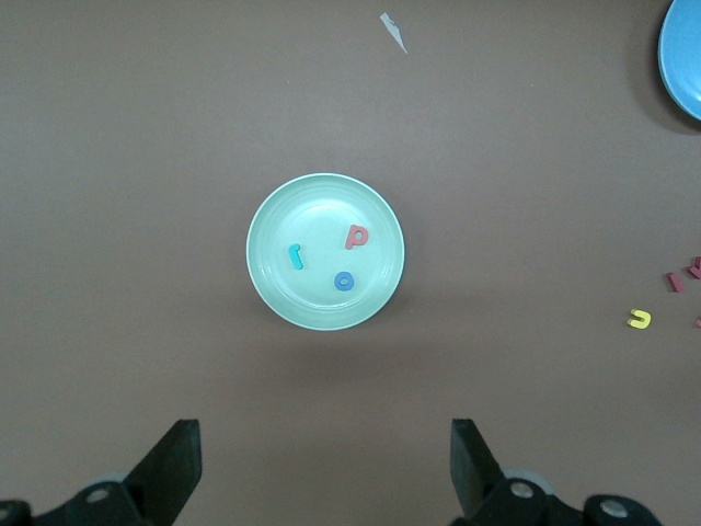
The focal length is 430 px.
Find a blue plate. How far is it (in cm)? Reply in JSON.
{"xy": [680, 35], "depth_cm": 50.5}
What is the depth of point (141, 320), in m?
0.569
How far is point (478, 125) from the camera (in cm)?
52.9
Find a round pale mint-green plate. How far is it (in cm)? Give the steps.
Location: (312, 210)
Edge pixels: (246, 252), (403, 252)
Apparent size = 403 − 246 = 157 px
Actual size ≈ 19.6 cm
Depth = focal length × actual size / apparent size = 430 × 19.6 / 157 = 53.7 cm
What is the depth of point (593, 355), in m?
0.572
